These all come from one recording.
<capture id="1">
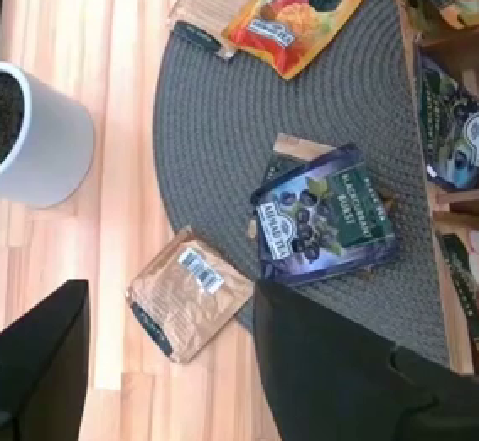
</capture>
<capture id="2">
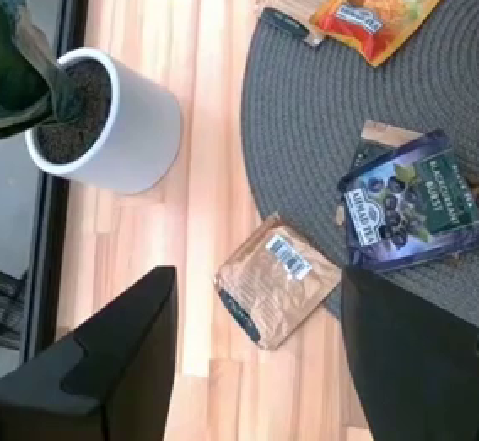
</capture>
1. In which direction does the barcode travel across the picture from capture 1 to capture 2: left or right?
right
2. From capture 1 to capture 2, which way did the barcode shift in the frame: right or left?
right
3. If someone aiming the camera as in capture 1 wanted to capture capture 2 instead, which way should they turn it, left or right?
left
